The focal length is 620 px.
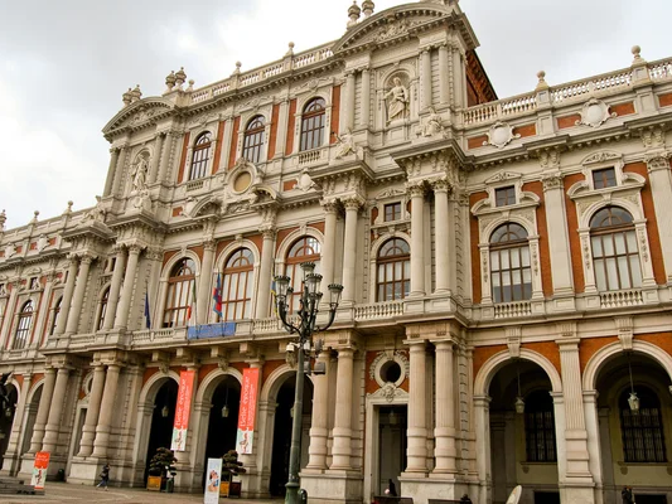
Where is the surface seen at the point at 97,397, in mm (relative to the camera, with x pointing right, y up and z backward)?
(-12235, -7473, -31502)

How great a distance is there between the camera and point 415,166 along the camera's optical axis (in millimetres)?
26305

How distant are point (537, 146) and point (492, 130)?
97.1 inches

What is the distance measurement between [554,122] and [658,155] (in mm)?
4304

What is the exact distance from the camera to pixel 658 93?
79.8ft

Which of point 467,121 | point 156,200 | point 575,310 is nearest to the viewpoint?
point 575,310

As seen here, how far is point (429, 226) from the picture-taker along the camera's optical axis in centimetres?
2585

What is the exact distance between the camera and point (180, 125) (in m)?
37.9

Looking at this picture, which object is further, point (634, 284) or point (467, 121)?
point (467, 121)

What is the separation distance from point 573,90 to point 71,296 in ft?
95.2

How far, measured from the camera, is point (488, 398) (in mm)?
23398

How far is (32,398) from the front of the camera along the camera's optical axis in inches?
1478

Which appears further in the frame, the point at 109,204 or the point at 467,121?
the point at 109,204

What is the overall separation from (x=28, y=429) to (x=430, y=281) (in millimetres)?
26916

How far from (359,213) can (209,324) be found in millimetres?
8881

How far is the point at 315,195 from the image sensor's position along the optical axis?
29893 millimetres

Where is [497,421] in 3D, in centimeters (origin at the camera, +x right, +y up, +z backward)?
(682, -717, -2628)

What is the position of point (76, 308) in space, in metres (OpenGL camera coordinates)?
(-14.89, -3.21, -35.15)

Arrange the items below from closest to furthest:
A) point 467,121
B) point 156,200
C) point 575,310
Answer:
point 575,310, point 467,121, point 156,200

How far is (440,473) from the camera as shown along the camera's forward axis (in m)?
21.2

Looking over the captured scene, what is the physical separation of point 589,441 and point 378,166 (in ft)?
47.6

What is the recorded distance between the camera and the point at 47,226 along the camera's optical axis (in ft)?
143
